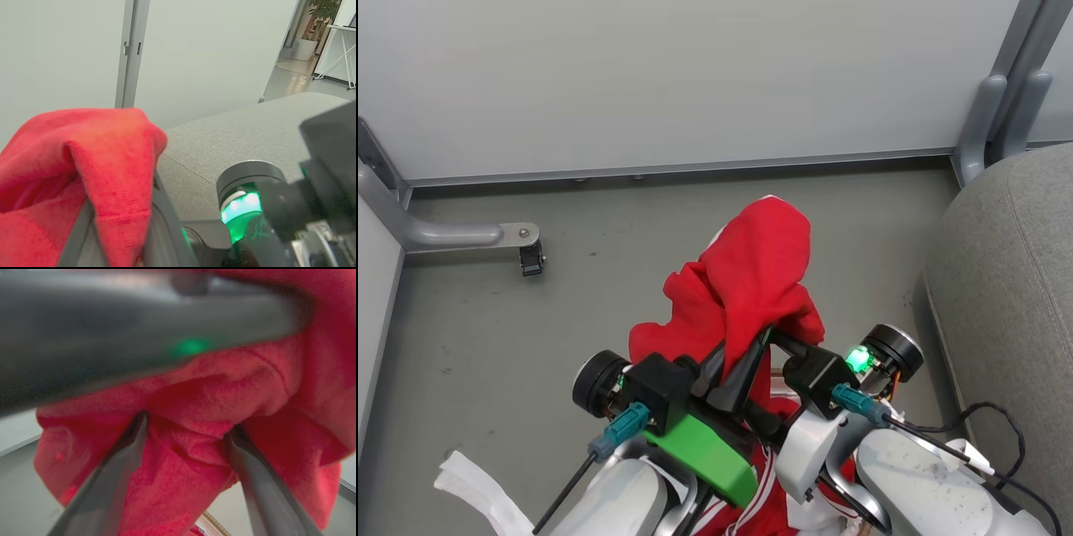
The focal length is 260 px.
- Give the depth of point [214, 84] relative to the camera. Tell me briefly.
- Maybe 1157 mm.
- Which lies at the greater depth: point [224, 153] or point [352, 46]? Answer in a sentence.
- Point [352, 46] sits farther back.
- Depth estimate for point [257, 99], please. Tell me briefly.
- Maybe 1502 mm.
- Can you tell how far point [271, 257] is from the camera? Tell me briefly.
- 106 mm, roughly.
- what is distance of point [346, 15] to the camera
Tell me briefly.
- About 3624 mm.
- Along the viewing direction, how far away is point [292, 161]? Tell me briefly.
- 564 mm, roughly.
